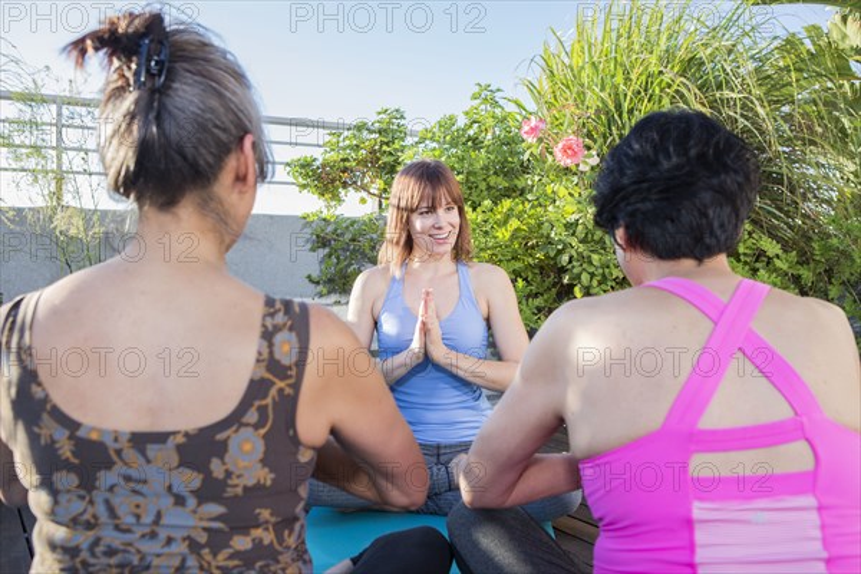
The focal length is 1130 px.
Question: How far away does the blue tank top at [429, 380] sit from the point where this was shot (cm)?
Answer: About 271.0 cm.

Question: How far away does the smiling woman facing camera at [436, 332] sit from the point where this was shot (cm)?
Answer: About 263.8 cm.

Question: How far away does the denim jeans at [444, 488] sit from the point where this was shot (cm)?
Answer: About 255.1 cm.

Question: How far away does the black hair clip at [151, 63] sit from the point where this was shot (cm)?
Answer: About 166.0 cm.

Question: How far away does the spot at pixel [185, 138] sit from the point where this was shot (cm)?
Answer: About 165.1 cm.

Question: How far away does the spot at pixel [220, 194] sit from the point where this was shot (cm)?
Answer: About 169.0 cm.

